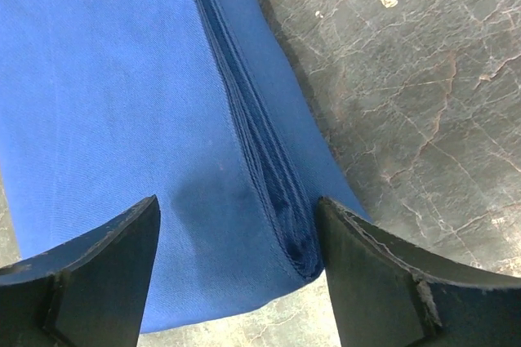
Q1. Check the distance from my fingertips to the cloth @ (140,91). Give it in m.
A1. 0.075 m.

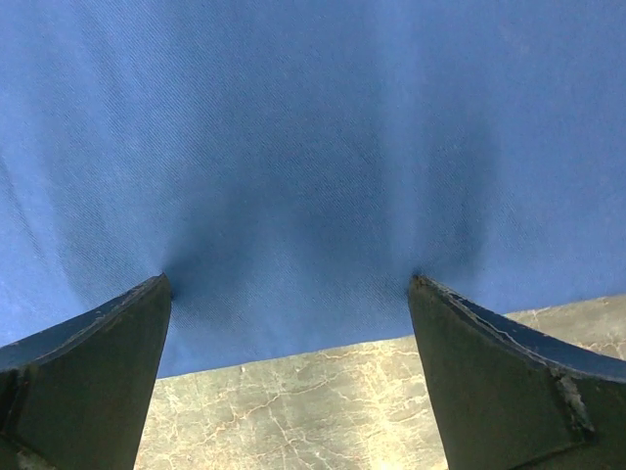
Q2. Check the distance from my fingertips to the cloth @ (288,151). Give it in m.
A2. 0.047 m.

